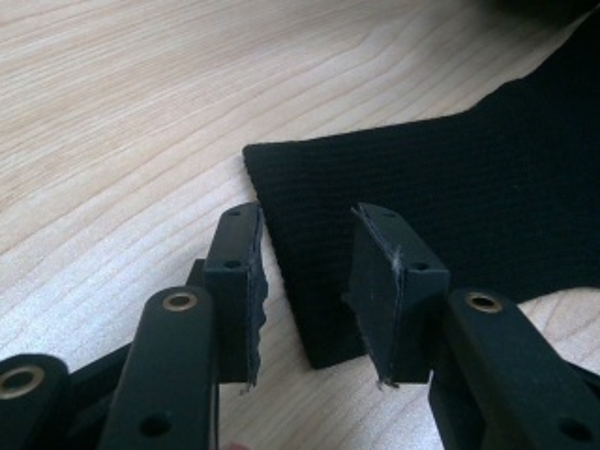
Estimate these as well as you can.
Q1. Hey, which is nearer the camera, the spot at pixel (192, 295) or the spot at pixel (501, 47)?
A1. the spot at pixel (192, 295)

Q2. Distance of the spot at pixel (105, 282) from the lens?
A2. 0.118 m

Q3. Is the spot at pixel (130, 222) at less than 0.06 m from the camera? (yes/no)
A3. no

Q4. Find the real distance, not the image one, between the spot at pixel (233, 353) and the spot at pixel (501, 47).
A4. 0.186 m

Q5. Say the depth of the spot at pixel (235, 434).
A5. 0.104 m

